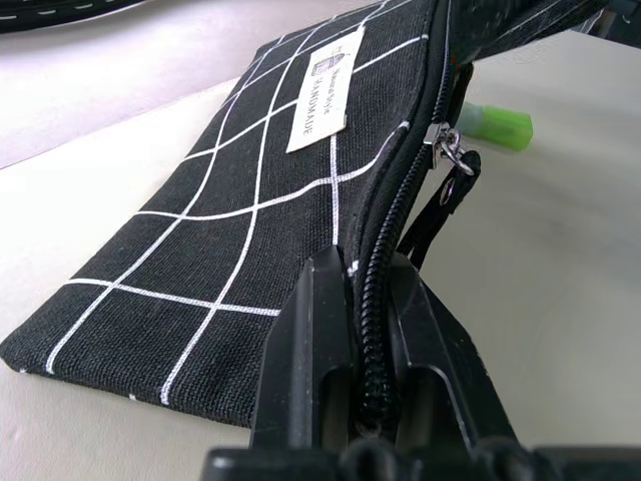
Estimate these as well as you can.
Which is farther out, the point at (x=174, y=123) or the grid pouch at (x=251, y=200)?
point at (x=174, y=123)
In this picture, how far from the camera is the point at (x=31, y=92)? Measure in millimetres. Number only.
199
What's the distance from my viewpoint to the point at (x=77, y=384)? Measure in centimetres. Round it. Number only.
10
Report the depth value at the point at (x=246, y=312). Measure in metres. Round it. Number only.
0.12
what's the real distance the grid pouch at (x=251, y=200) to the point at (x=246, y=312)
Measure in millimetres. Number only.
42
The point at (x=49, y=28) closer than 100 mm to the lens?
no
